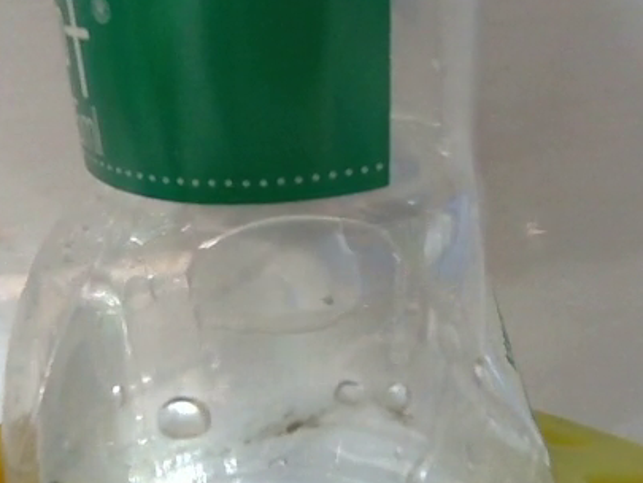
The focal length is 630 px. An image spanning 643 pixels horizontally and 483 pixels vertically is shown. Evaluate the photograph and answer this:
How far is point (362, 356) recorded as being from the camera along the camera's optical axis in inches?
3.15

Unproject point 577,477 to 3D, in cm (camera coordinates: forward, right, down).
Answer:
(7.2, 2.9, 2.6)

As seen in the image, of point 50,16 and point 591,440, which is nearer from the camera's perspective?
point 591,440

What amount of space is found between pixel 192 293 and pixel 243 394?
0.015 m

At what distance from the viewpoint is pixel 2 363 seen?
135 millimetres

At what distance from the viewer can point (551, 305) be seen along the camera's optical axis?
128mm

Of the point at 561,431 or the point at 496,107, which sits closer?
the point at 561,431

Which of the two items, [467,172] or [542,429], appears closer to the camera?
[542,429]

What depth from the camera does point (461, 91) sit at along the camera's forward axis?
0.110 meters

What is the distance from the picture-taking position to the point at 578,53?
10.8 centimetres

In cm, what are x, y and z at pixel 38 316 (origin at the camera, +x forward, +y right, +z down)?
(12.7, -5.8, 1.5)

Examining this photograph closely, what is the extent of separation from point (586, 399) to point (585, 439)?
0.061 metres

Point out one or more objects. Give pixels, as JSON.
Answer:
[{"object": "clear green-labelled bottle", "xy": [259, 305]}]

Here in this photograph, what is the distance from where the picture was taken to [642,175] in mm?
117

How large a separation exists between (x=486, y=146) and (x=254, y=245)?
0.169ft

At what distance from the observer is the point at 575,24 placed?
10.6 cm

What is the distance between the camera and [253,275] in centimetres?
8.5
